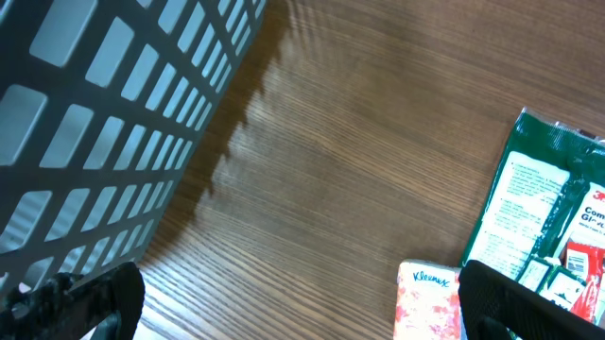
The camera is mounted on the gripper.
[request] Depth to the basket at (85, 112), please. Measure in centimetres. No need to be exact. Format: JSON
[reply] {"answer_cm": 14}
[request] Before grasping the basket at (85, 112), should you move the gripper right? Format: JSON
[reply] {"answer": false}
